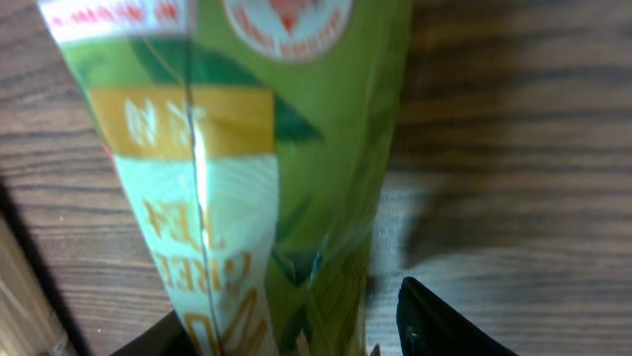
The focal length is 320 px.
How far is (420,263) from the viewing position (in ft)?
0.337

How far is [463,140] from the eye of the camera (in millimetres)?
83

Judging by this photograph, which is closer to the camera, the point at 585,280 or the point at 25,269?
the point at 585,280

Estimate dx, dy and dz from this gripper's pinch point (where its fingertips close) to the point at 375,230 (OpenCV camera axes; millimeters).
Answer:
(20, -18, 6)

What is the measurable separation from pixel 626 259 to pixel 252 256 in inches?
3.98

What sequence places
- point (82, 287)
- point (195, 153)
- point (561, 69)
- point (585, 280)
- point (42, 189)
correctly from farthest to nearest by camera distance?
point (82, 287)
point (42, 189)
point (585, 280)
point (561, 69)
point (195, 153)

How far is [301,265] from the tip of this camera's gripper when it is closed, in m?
0.035

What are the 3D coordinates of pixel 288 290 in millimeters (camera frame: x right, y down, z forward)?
(-5, 23, 64)

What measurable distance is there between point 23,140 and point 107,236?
0.153ft

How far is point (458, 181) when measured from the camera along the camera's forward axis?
88 millimetres

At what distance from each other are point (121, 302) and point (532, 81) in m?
0.181

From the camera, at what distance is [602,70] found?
0.228 ft

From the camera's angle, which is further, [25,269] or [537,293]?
[25,269]

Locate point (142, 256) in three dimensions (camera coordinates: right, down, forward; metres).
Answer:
(-0.071, 0.033, 0.133)

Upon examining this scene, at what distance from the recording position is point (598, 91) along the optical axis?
2.81 inches

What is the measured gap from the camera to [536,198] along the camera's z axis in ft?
0.279

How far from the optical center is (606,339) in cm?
9.9

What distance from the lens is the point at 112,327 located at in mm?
163

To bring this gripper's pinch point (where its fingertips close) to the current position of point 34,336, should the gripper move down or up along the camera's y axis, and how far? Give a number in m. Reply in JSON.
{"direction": "down", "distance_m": 0.040}

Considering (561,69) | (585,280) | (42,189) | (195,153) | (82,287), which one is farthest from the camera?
(82,287)

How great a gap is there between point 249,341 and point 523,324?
0.306ft

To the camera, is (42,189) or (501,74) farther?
(42,189)

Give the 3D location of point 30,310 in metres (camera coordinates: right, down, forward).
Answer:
(-0.129, 0.061, 0.145)

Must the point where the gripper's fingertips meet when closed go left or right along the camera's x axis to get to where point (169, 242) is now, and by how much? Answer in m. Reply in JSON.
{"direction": "left", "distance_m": 0.024}

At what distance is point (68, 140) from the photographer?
0.374ft

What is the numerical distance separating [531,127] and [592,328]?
0.233ft

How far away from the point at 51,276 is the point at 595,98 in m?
0.220
